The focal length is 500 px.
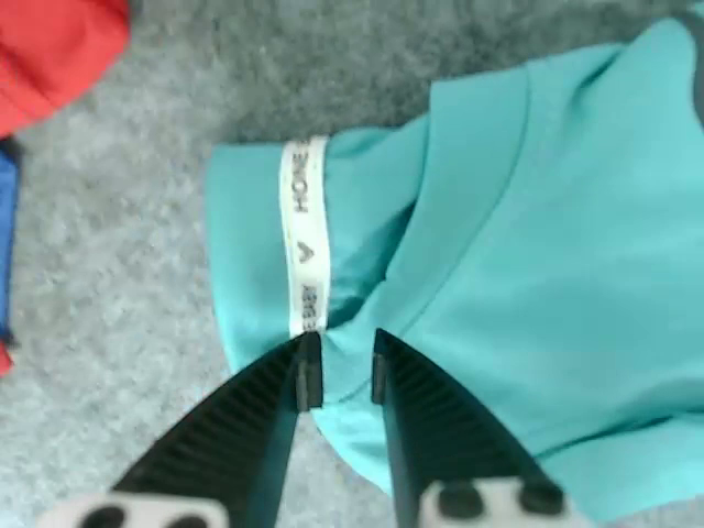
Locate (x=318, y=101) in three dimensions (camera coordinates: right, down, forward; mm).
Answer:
(-6, -41, 130)

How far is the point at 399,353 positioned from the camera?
0.121 metres

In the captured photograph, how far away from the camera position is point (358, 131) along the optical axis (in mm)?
135

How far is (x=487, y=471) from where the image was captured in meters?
0.083

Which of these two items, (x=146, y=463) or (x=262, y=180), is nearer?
(x=146, y=463)

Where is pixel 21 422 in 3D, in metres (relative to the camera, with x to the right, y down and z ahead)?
(-0.113, 0.058, 0.178)

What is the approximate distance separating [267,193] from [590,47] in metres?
0.089

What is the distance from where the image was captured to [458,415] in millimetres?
98

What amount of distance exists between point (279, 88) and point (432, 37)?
3.9 cm

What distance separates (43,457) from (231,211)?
13.0 centimetres

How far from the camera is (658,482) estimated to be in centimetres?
17.1

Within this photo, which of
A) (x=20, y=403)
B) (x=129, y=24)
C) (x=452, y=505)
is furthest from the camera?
(x=20, y=403)

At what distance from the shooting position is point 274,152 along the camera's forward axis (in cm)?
13.7

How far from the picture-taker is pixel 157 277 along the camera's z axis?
15.0 centimetres

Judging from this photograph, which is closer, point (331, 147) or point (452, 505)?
point (452, 505)

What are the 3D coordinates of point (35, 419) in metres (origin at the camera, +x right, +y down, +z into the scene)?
(-0.108, 0.056, 0.178)

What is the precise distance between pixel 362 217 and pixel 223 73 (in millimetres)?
52

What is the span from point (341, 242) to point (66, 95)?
80 mm

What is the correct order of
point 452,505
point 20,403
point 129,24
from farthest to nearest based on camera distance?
point 20,403 → point 129,24 → point 452,505

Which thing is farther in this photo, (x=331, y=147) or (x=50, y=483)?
(x=50, y=483)

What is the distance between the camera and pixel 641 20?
124 mm

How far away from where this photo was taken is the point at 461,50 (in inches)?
4.93

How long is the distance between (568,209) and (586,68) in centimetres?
3.6
